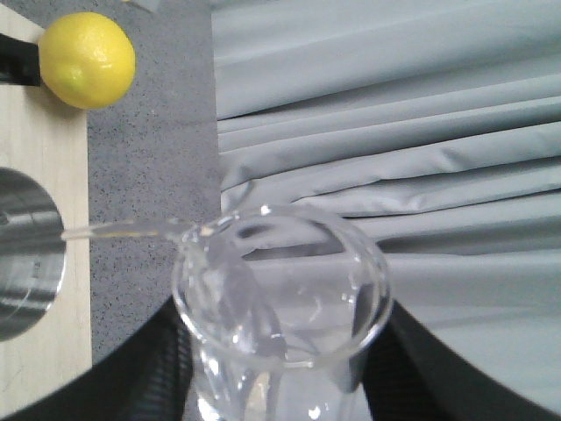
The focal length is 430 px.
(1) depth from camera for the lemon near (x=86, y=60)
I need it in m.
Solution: It's roughly 0.292 metres from the lens.
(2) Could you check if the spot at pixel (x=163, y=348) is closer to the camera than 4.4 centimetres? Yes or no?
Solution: No
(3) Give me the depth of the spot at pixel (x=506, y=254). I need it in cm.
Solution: It's roughly 58.4 centimetres from the lens.
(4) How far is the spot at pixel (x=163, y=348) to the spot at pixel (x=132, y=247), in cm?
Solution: I get 38.8 centimetres.
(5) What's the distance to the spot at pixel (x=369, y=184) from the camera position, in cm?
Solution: 62.4 centimetres or so.
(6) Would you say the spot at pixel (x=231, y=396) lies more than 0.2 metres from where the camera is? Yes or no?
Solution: No
